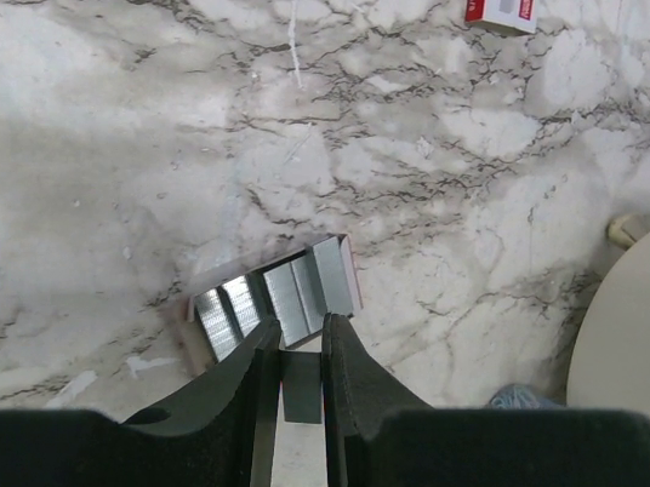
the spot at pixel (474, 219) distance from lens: 26.1 cm.
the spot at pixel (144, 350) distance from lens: 17.9 cm.
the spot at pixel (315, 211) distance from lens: 20.6 cm.
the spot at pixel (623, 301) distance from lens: 30.3 cm.
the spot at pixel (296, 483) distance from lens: 23.4 cm.
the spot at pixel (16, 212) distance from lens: 14.9 cm.
